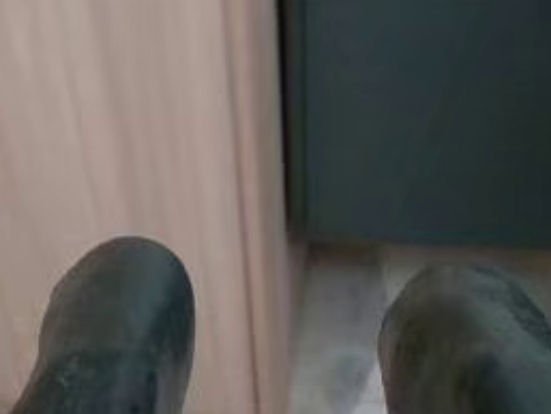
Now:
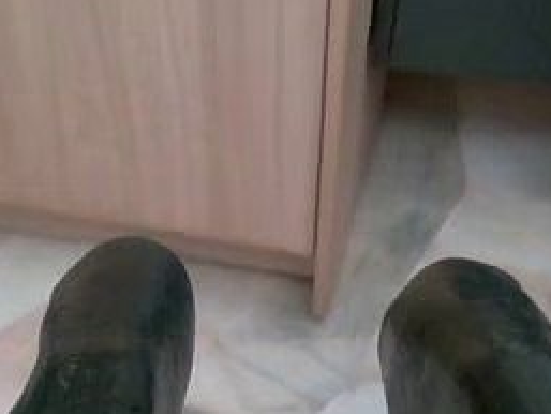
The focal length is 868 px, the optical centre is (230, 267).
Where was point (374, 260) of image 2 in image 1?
[314, 409]
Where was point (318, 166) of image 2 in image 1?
[252, 348]
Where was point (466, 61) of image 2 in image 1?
[374, 231]
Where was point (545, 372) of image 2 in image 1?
on the gripper
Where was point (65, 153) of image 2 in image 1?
[20, 353]
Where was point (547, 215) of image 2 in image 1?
hidden
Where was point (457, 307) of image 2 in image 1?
on the gripper
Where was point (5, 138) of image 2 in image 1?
out of view
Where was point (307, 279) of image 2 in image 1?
out of view
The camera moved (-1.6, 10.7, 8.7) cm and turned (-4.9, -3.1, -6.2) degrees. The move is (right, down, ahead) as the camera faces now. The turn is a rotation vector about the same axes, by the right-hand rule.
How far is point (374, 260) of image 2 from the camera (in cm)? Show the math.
Match in image 1: (314, 409)
Lens distortion: small
With the camera's turn undone = (314, 409) rotated by (4.9, 3.1, 6.2) degrees = (349, 345)
Disparity in y = 345 - 260 = 85 px
Pixels from centre = 345 - 267 = 78 px
Depth = (focal length × move down - pixels from centre × move ahead) / disparity = (868 × 10.7 - 78 × 8.7) / 85 = (9287.6 - 678.6) / 85 = 8609 / 85 = 101.3 cm
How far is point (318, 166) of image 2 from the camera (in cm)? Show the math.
Match in image 1: (252, 348)
Lens distortion: small
With the camera's turn undone = (252, 348) rotated by (4.9, 3.1, 6.2) degrees = (294, 278)
Disparity in y = 278 - 166 = 112 px
Pixels from centre = 278 - 267 = 11 px
Depth = (focal length × move down - pixels from centre × move ahead) / disparity = (868 × 10.7 - 11 × 8.7) / 112 = (9287.6 - 95.7) / 112 = 9191.9 / 112 = 82.1 cm
